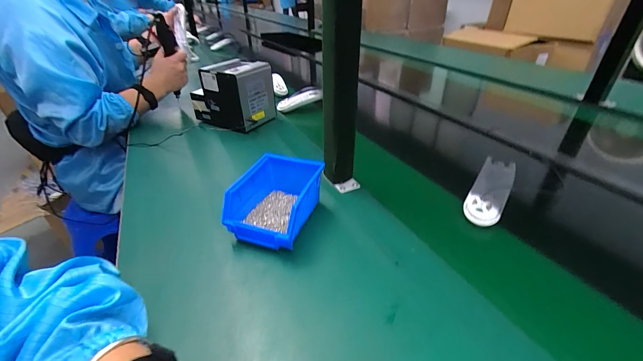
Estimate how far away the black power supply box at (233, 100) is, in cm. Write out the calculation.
Endpoints: (190, 96), (274, 96)
Physical span ≈ 22.6 cm
Span in pixels = 274 - 190 = 84 px
Focal length ≈ 300 px
Distance from the camera = focal length × physical span / span in pixels = 300 × 22.6 / 84 = 80.7 cm
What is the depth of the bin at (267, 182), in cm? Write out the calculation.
Endpoints: (223, 201), (318, 201)
Physical span ≈ 14.7 cm
Span in pixels = 318 - 223 = 95 px
Distance from the camera = focal length × physical span / span in pixels = 300 × 14.7 / 95 = 46.4 cm
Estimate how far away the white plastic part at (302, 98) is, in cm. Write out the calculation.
Endpoints: (276, 107), (321, 90)
Physical span ≈ 15.3 cm
Span in pixels = √((321 - 276)² + (107 - 90)²) = 48 px
Distance from the camera = focal length × physical span / span in pixels = 300 × 15.3 / 48 = 95.6 cm
